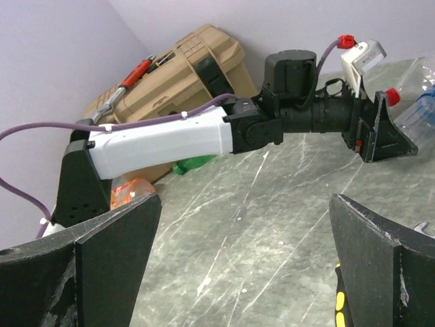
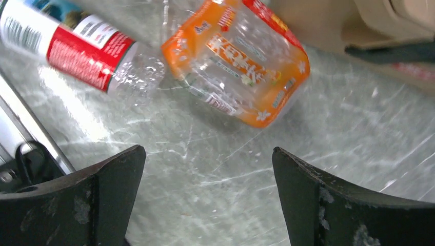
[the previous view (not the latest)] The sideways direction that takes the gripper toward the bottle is right.
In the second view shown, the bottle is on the left.
